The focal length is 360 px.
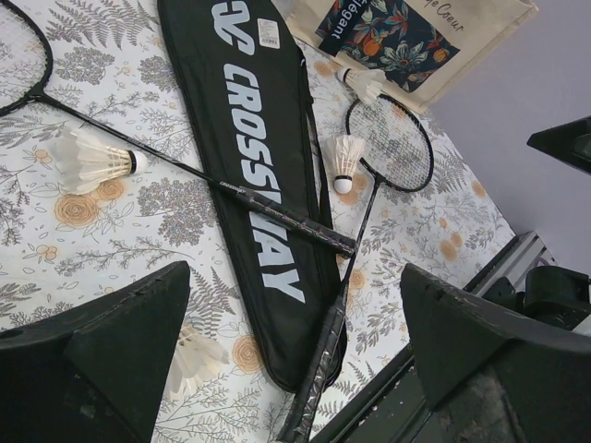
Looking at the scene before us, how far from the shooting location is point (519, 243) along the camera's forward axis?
759 mm

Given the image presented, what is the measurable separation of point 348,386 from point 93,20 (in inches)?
22.73

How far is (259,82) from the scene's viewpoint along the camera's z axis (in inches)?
21.99

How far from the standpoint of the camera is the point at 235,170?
18.73 inches

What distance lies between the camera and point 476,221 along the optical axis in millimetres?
709

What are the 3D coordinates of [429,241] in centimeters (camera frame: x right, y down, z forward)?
(22.8, 2.8, 61.7)

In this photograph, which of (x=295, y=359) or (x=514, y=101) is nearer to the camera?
(x=295, y=359)

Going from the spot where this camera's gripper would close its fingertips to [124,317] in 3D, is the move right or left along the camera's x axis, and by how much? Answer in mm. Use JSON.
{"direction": "left", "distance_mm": 43}

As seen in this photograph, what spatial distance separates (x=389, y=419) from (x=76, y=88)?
1.810ft

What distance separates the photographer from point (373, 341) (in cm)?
47.8

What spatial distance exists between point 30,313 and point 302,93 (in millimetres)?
482

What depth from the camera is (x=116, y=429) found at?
0.298 feet

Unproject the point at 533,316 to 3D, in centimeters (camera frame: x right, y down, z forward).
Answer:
(33.7, 13.0, 50.8)

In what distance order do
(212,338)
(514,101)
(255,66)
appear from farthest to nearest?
(514,101) > (255,66) > (212,338)

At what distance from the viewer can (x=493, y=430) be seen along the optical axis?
0.258ft

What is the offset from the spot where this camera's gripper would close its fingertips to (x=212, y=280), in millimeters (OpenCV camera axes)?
(-93, 43, 259)

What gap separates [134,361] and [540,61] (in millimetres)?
843

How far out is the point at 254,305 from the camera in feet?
1.345

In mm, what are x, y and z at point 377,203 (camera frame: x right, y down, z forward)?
(132, -35, 591)

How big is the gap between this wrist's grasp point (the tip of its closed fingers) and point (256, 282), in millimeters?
283

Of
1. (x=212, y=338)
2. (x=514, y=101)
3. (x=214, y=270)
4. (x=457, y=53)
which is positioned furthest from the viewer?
(x=514, y=101)

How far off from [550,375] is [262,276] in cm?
38.2

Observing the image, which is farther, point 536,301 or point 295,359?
point 536,301

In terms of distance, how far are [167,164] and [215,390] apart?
26.5cm

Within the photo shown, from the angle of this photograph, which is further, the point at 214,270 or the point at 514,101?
the point at 514,101

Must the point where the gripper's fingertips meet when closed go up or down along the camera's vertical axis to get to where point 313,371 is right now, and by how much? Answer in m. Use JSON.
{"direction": "down", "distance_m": 0.135}

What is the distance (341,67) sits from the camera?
0.705m
